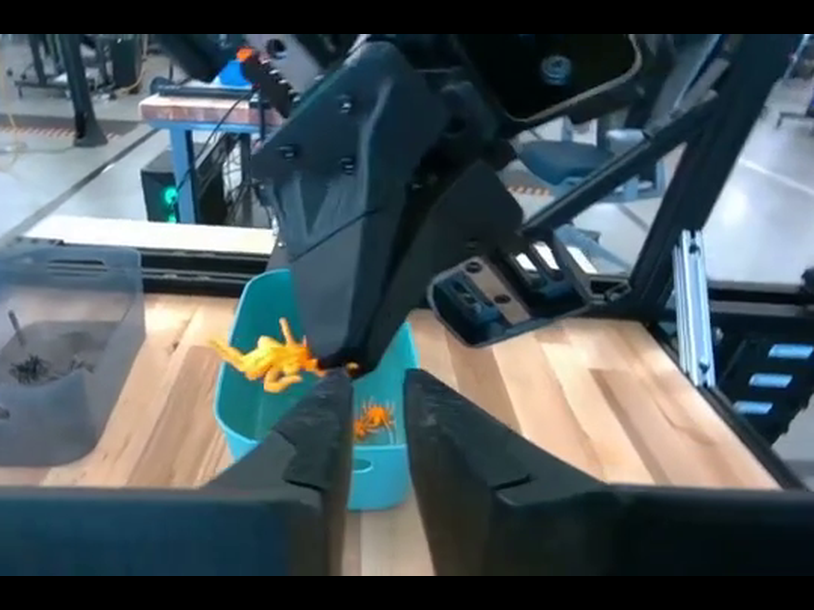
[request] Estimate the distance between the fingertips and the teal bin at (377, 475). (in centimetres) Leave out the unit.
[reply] 20.3
